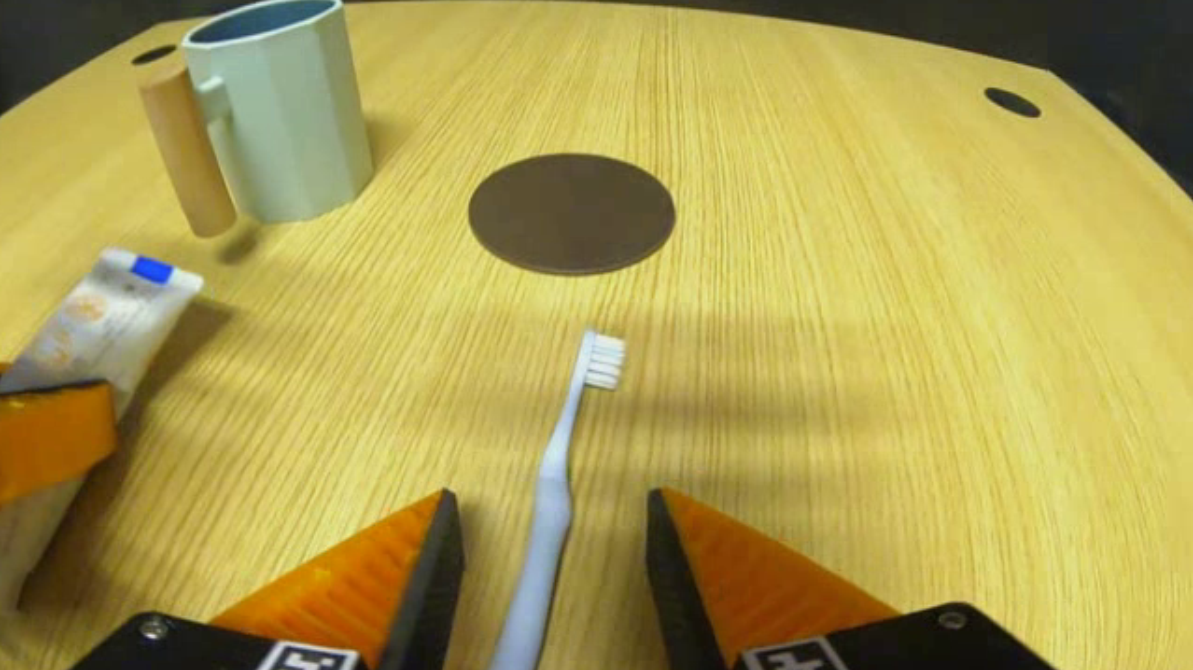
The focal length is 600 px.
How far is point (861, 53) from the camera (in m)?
0.429
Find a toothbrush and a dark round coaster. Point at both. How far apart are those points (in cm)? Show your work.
Toothbrush: at (518, 644), depth ~ 11.3 cm
Dark round coaster: at (568, 211), depth ~ 26.0 cm
Difference in the image plane ~ 12.7 cm
Depth difference = 26.0 - 11.3 = 14.7 cm
Straight-line distance = sqrt(difference in the image plane**2 + depth difference**2) = sqrt(12.7**2 + 14.7**2) = 19.4 cm
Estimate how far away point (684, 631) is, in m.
0.083
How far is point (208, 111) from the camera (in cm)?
20.3
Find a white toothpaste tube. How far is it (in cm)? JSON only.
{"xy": [112, 323], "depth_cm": 16.4}
